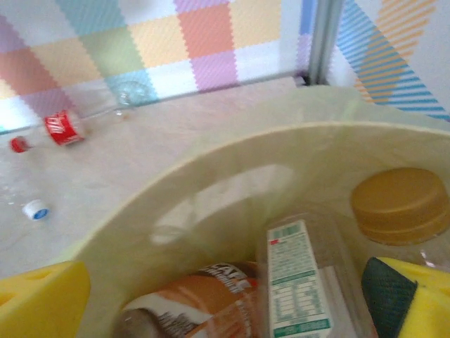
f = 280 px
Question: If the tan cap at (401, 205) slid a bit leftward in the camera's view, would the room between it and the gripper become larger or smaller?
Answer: Smaller

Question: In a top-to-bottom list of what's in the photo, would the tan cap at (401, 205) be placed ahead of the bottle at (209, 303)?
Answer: Yes

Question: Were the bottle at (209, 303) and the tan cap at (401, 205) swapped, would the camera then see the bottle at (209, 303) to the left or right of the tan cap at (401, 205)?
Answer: Right

